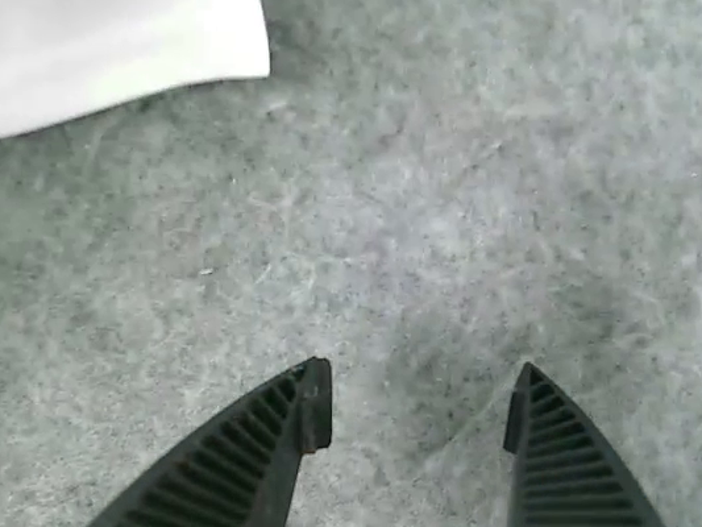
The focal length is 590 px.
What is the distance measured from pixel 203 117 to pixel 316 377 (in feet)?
0.263

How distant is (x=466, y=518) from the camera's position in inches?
7.31

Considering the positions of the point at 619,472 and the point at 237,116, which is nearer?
the point at 619,472

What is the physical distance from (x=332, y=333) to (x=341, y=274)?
18 millimetres

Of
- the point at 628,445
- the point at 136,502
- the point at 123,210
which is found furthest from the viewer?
the point at 628,445

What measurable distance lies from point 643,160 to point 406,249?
0.079 meters

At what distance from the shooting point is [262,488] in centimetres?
9.5

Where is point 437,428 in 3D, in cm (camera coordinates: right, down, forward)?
(2.7, 5.1, 18.1)

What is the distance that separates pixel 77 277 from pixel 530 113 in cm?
13.6

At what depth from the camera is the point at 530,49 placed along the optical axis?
0.567ft

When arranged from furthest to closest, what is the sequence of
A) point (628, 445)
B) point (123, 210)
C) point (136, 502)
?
point (628, 445), point (123, 210), point (136, 502)

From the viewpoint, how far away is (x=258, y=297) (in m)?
0.170

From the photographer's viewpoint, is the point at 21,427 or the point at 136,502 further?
the point at 21,427

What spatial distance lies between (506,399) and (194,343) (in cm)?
9.6

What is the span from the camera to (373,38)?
16.7 cm

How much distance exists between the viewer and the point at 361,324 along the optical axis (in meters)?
0.175

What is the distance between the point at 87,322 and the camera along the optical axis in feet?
0.541

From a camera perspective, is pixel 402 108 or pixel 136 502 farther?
pixel 402 108

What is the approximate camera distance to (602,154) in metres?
0.179

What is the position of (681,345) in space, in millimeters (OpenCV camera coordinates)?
(107, 27, 189)

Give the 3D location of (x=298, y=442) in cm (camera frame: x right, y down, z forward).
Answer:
(-1.1, 3.6, 11.9)

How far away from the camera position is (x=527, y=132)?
175 mm

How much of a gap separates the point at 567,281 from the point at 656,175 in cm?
4.3
